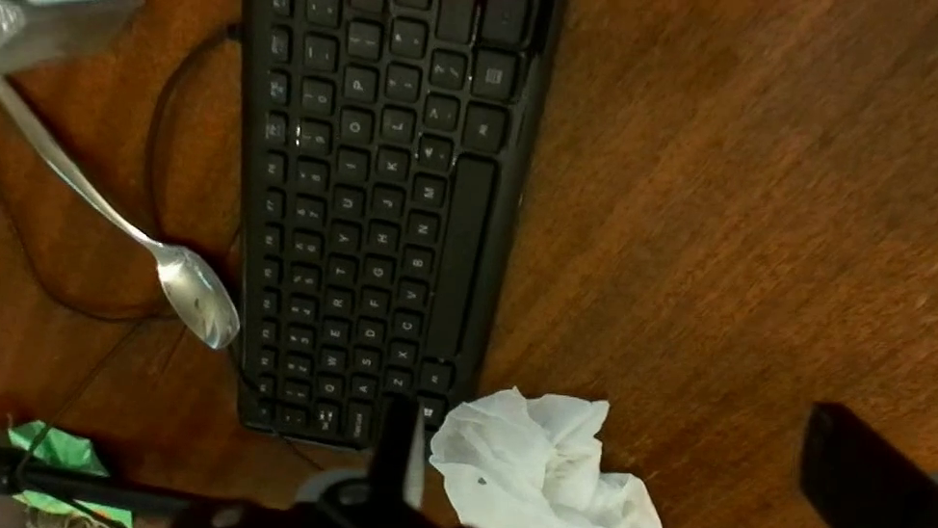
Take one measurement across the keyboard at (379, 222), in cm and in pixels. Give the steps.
True size ≈ 13.8 cm
Opposite edges: (244, 220), (513, 224)
Size in the image = √((513 − 244)² + (224 − 220)²) = 269 px
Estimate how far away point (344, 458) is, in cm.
46.3
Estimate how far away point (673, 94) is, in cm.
31.6
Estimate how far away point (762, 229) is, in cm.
33.9
